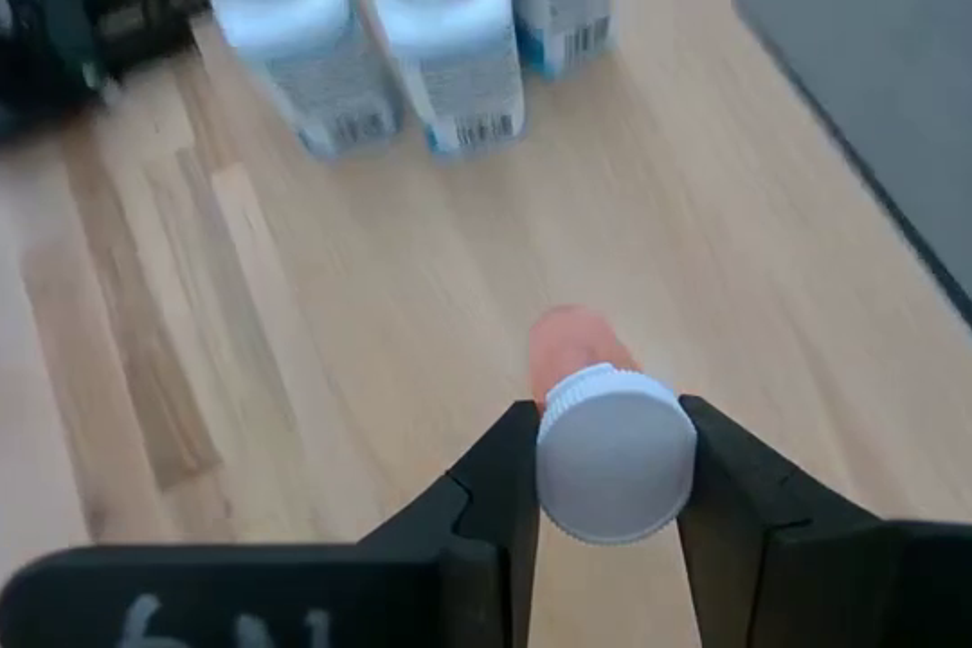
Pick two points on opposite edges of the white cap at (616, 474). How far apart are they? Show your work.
Actual size ≈ 2.7 cm
Edges: (616, 369), (616, 542)
Apparent size = 542 - 369 = 173 px
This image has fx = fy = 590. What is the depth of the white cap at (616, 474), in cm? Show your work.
Depth = focal length × actual size / apparent size = 590 × 2.7 / 173 = 9.2 cm
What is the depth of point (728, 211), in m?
0.202
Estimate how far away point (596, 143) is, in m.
0.212
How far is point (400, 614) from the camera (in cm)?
3.6
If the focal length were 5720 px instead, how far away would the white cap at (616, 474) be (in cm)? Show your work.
Depth = focal length × actual size / apparent size = 5720 × 2.7 / 173 = 89.3 cm
